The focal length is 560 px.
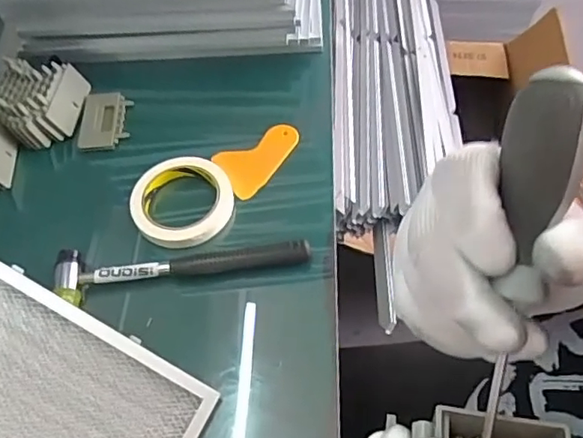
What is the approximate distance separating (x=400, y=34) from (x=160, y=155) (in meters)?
0.432

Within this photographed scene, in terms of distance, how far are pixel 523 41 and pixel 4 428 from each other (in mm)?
1171

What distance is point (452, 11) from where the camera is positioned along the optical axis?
1.603m

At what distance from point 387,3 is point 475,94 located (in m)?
0.315

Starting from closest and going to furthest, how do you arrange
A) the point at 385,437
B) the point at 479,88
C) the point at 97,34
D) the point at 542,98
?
the point at 542,98 < the point at 385,437 < the point at 97,34 < the point at 479,88

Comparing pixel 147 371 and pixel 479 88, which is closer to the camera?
pixel 147 371

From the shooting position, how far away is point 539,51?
1.197 metres

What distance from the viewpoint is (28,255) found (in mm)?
1018

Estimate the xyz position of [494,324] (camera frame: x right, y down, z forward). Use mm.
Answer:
(74, 38, 206)

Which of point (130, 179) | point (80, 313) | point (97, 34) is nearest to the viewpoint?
point (80, 313)

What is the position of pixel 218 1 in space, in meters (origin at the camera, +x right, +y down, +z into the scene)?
(-0.081, -0.242, 0.626)

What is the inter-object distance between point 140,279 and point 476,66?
893 millimetres

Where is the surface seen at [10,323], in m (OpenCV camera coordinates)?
(-0.217, 0.081, 0.435)

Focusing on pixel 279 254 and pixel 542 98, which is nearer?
pixel 542 98

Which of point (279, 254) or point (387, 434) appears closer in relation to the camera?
point (387, 434)

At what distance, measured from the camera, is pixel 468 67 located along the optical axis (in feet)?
3.812

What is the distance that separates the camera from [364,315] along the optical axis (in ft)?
4.118

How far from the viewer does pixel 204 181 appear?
23.94 inches

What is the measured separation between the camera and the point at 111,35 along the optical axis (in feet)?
2.202

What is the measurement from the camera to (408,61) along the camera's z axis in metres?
0.899

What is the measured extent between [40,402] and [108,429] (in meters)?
0.055

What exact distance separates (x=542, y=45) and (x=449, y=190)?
1151 mm

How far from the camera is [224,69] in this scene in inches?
28.78
